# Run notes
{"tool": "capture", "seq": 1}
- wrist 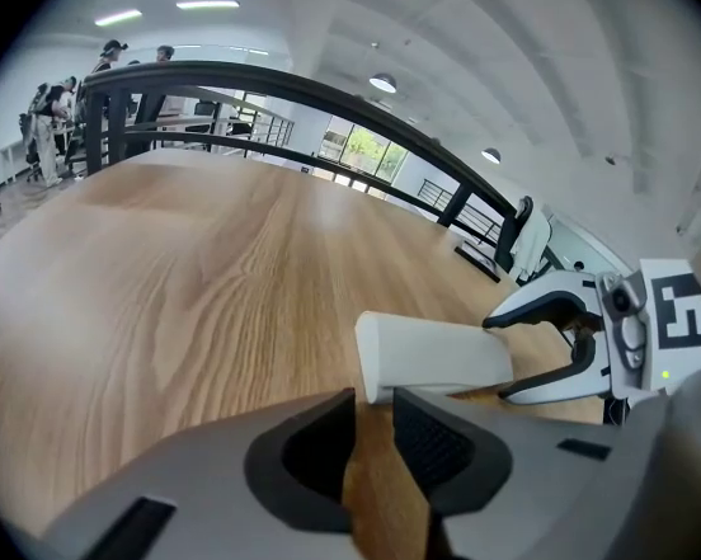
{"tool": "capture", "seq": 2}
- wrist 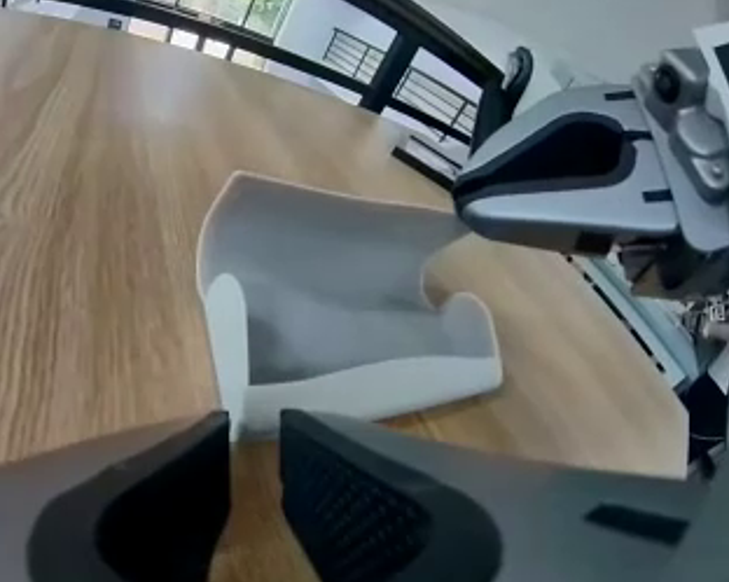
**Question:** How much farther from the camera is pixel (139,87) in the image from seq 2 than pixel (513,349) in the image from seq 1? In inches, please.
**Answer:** 1.5 in.

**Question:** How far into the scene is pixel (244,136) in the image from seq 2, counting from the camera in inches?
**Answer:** 11.1 in.

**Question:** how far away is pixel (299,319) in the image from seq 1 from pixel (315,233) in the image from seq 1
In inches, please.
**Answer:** 5.7 in.

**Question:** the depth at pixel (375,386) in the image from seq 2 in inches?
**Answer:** 5.8 in.

